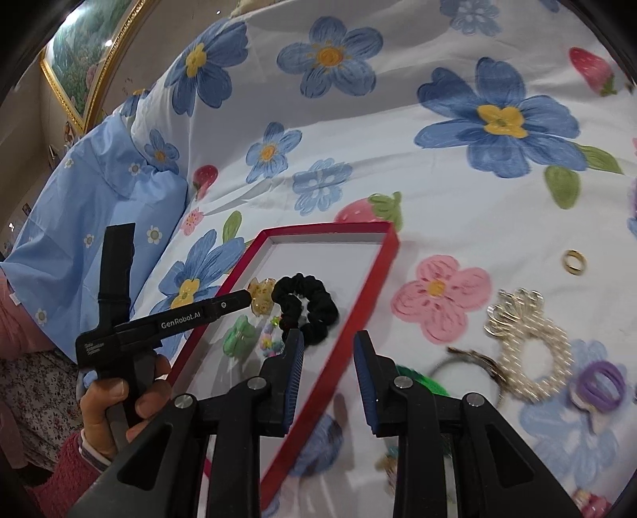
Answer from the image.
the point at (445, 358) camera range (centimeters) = 15.3
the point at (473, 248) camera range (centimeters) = 18.7
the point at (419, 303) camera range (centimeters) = 19.0
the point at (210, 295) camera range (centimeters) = 35.5
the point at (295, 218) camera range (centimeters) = 38.0
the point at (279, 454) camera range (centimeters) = 13.5
